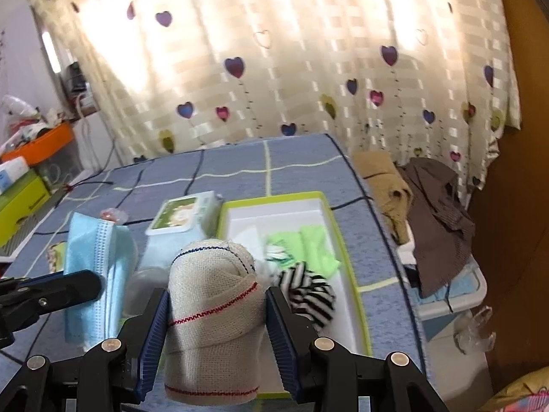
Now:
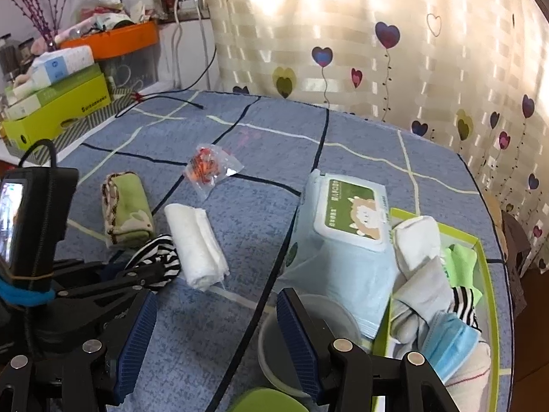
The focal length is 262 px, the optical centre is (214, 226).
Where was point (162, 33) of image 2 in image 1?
[75, 130]
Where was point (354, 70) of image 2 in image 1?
[218, 108]
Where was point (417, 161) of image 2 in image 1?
[280, 158]
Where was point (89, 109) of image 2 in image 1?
[34, 206]
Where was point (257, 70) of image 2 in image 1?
[147, 138]
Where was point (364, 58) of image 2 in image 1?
[222, 95]
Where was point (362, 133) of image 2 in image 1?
[229, 157]
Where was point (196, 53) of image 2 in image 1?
[103, 138]
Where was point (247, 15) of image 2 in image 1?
[127, 98]
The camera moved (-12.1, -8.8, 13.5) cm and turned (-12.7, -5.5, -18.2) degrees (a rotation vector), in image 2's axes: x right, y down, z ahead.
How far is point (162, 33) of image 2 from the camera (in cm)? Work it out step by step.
In image 1: (75, 130)
Lens distortion: too large to triangulate
Depth ≈ 62.0 cm
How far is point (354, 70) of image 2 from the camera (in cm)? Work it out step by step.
In image 1: (218, 108)
Lens distortion: too large to triangulate
Depth ≈ 45.3 cm
